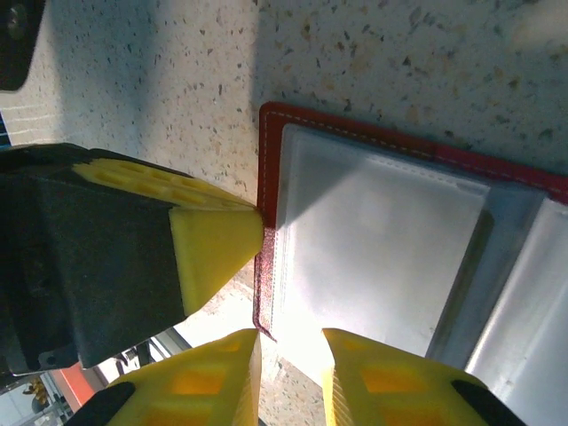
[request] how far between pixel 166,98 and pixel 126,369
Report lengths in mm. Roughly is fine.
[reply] 367
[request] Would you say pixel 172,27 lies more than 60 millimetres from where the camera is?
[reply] yes
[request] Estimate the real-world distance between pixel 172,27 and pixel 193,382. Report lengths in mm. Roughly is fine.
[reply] 137
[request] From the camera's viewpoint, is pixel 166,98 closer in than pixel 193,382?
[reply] no
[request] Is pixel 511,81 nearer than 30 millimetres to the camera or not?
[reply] no
